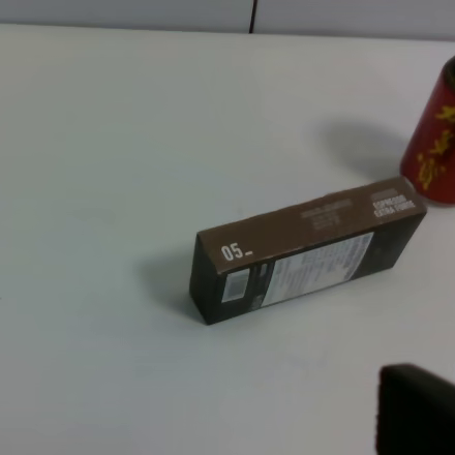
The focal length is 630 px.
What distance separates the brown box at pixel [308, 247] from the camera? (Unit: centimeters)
38.7 centimeters
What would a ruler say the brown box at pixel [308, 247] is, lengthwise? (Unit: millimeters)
159 millimeters
